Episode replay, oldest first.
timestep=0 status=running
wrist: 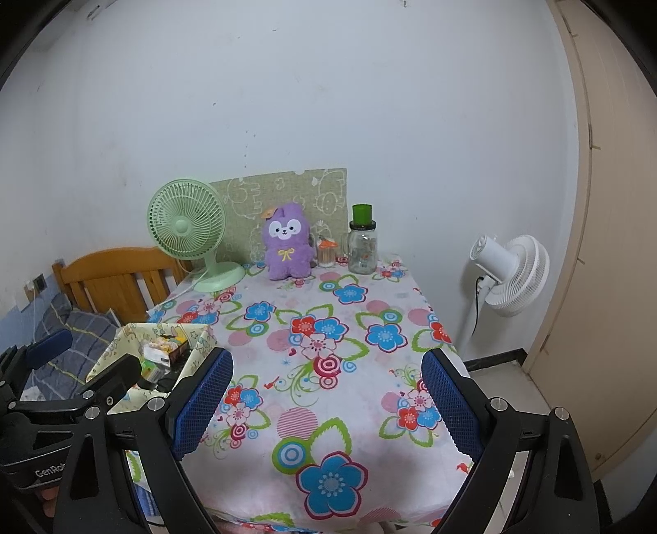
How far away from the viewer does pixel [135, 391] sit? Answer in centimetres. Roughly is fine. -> 24
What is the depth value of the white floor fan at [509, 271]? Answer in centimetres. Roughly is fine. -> 65
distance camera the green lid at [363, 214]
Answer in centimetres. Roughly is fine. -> 63
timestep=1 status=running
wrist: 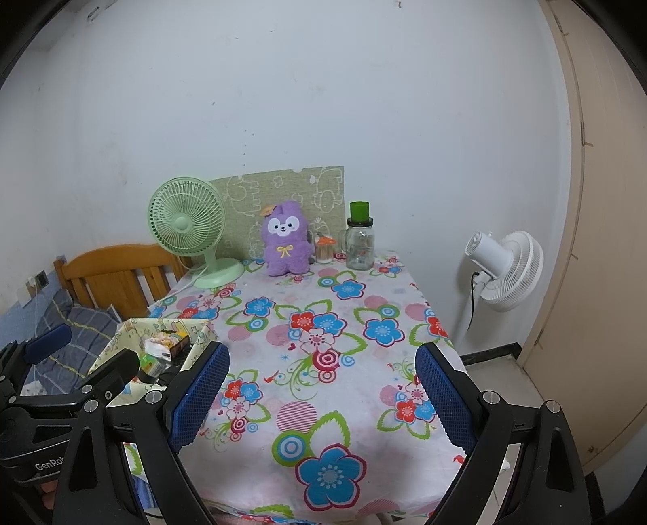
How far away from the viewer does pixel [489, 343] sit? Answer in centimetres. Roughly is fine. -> 108
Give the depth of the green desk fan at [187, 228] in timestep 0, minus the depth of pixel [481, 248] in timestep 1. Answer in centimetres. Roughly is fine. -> -12
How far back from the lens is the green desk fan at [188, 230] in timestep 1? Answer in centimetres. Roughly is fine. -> 54
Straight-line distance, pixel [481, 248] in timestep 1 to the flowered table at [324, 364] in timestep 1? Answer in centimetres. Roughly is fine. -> 59
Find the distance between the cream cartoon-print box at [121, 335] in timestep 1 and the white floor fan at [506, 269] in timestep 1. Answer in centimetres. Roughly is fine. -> 101
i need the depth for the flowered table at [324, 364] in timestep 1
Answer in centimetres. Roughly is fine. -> 40
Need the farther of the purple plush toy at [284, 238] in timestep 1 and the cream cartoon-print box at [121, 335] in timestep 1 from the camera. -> purple plush toy
